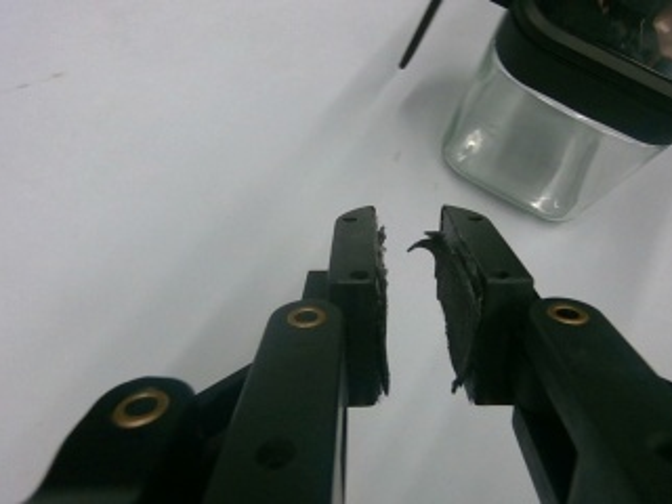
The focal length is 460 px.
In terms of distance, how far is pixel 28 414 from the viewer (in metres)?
0.16

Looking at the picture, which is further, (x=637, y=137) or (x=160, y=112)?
(x=160, y=112)

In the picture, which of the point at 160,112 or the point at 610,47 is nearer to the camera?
the point at 610,47

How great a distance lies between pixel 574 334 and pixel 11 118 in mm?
230

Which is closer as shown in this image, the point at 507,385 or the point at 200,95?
the point at 507,385

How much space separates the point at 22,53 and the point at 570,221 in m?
0.26

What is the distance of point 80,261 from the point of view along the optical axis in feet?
0.60

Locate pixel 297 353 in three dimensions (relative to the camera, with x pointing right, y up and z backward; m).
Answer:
(-0.006, -0.015, -0.068)

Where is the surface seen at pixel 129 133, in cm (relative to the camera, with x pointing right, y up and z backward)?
(-8.9, 5.2, -20.6)

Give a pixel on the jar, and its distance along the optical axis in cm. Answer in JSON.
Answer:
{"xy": [549, 148], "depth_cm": 16.6}

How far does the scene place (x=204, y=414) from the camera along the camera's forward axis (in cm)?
6.7

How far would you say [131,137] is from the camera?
0.672 feet

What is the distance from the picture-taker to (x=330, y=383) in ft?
0.20

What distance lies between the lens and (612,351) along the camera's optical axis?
6.3 cm

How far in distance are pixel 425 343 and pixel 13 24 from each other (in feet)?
0.77

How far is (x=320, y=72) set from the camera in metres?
0.23

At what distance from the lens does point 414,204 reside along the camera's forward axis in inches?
8.03

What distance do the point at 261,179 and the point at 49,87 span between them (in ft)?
0.34
